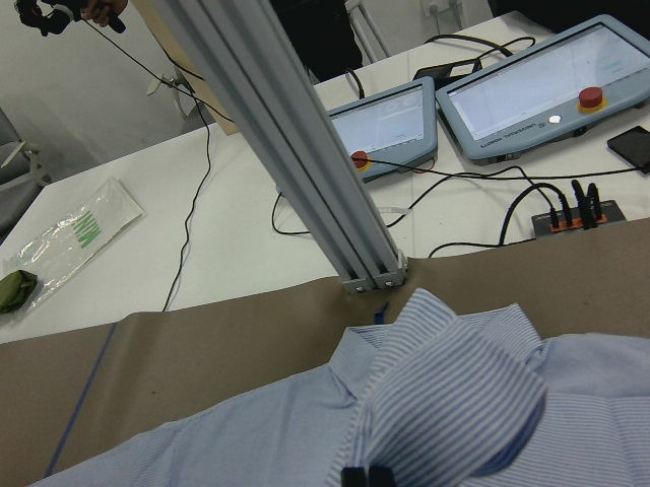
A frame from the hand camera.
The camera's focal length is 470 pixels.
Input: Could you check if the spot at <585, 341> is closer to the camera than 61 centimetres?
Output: yep
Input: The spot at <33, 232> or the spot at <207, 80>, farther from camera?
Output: spot at <33, 232>
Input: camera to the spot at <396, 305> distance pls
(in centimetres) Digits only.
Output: 47
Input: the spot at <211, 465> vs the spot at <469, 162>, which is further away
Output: spot at <469, 162>
